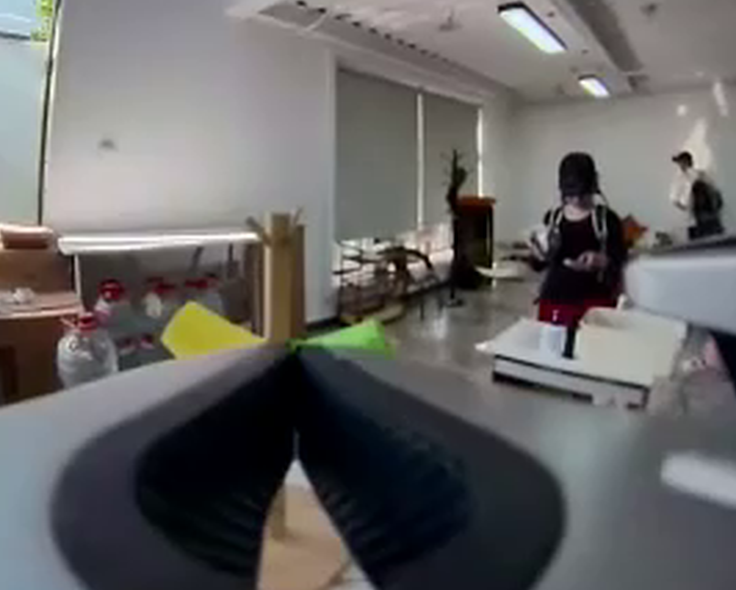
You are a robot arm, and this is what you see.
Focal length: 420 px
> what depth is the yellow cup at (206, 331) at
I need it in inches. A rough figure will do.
14 in
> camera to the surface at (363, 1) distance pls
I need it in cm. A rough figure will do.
280 cm
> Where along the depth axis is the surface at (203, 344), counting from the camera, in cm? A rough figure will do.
36 cm
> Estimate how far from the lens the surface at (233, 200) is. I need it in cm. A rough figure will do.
292 cm
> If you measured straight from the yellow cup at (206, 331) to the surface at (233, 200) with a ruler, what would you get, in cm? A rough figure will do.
278 cm
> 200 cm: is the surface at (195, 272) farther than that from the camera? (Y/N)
Y
